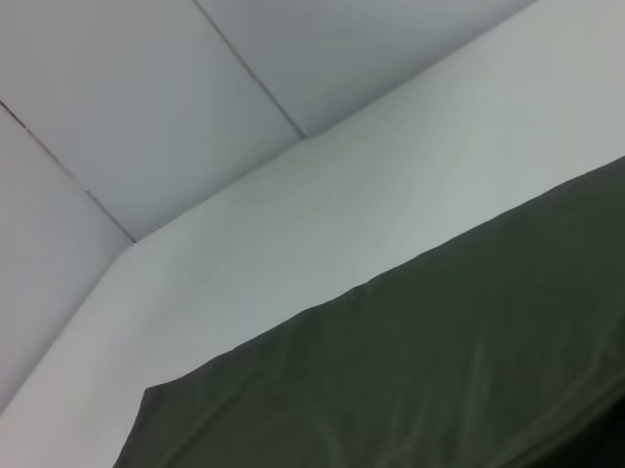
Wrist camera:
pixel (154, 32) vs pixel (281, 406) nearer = pixel (281, 406)
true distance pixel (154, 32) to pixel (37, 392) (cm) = 47.4
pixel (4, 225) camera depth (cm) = 118.4
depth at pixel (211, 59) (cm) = 107.5
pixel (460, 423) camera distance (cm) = 43.4
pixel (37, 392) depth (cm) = 103.5
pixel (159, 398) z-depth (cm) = 74.7
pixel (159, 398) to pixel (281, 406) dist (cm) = 20.3
